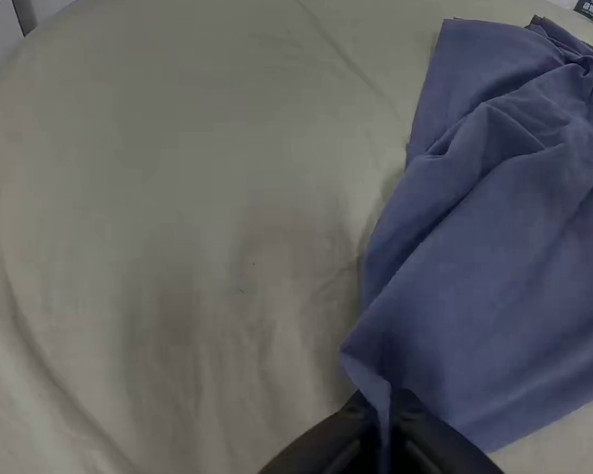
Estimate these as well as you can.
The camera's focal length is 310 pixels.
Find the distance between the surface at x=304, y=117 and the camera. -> approximately 7.0 inches
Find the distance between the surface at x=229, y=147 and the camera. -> approximately 6.8 inches
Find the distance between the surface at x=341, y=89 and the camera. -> approximately 7.6 inches
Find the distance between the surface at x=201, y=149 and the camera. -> approximately 6.8 inches
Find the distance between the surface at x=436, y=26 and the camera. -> approximately 10.4 inches
